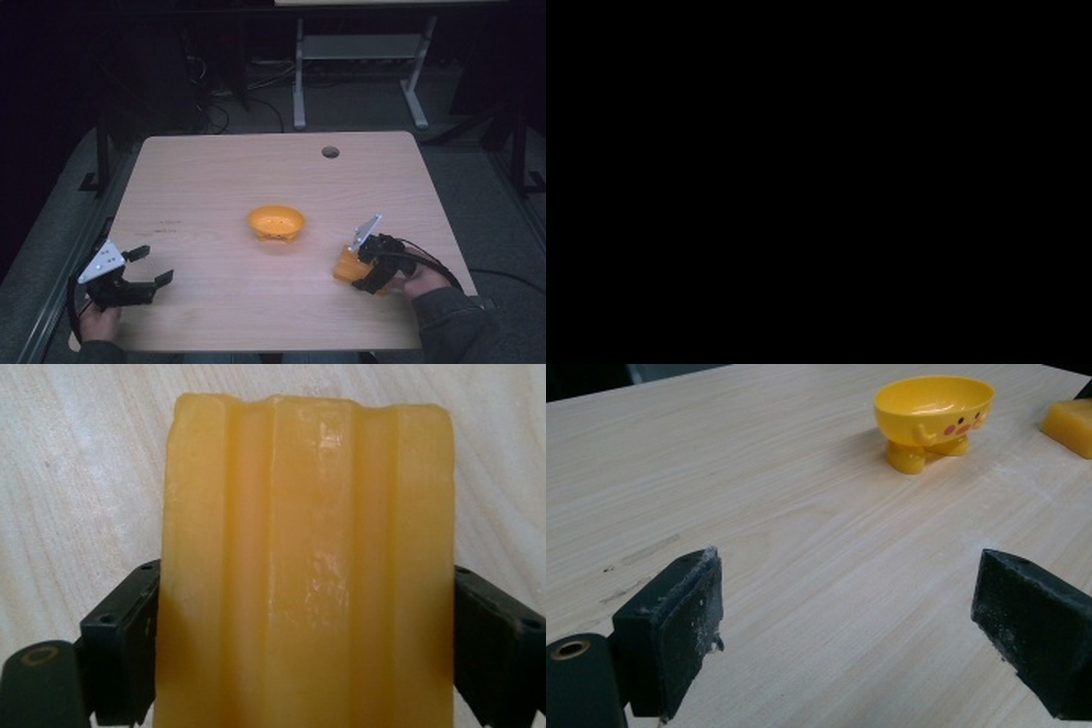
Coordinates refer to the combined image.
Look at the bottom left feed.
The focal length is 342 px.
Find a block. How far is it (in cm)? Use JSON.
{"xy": [306, 570], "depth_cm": 6.8}
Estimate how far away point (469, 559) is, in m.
0.113
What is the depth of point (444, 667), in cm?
7.1
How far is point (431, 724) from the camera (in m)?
0.070
